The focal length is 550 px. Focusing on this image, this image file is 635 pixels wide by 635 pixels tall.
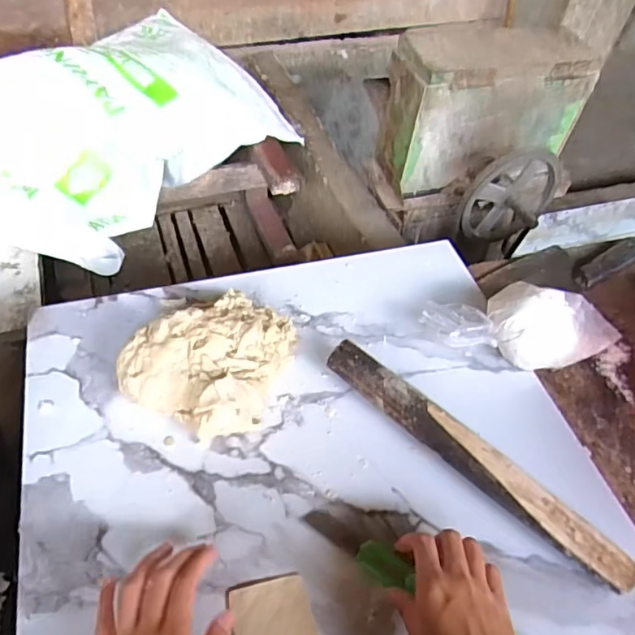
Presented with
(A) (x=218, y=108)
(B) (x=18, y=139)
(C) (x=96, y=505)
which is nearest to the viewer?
(C) (x=96, y=505)

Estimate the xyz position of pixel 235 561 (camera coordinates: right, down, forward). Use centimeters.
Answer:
(-6.6, 19.5, 44.1)

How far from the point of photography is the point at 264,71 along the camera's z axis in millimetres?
1404

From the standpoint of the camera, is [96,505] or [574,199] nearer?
[96,505]

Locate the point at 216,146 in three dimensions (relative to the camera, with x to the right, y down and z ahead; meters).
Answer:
(-0.188, -0.318, 1.029)

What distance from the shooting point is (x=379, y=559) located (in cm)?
44.0

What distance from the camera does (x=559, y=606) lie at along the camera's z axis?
42.9 centimetres

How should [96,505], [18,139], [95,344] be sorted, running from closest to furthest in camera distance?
1. [96,505]
2. [95,344]
3. [18,139]

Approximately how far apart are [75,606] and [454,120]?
871mm

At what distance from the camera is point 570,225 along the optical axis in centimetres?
191.3

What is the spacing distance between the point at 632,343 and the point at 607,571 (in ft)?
0.949

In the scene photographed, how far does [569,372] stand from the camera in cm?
59.4

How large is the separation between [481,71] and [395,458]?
667 millimetres

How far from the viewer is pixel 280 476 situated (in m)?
0.487

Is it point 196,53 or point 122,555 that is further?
point 196,53

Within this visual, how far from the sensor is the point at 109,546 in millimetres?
441

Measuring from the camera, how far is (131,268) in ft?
3.840

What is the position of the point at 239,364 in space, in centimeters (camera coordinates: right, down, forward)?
(-7.0, 4.2, 49.9)

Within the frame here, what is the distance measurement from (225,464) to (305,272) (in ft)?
0.823

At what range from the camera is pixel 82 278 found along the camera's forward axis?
41.51 inches

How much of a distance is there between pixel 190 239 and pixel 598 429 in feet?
3.033

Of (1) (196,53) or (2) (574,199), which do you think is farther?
(2) (574,199)

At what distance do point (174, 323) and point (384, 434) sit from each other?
22.2 cm
